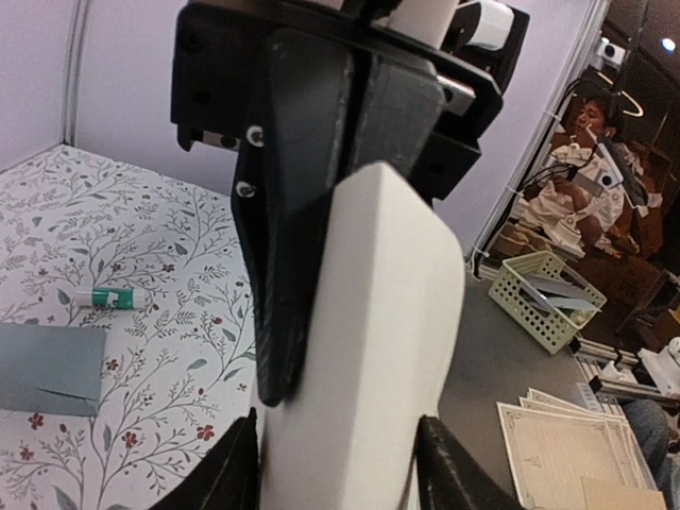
fingertips to the slightly glue stick, forward component along the gripper's pointing direction only? Answer in mm.
234
What lateral offset separates the slightly glue stick from the gripper's fingertips? Answer in mm.
left 280
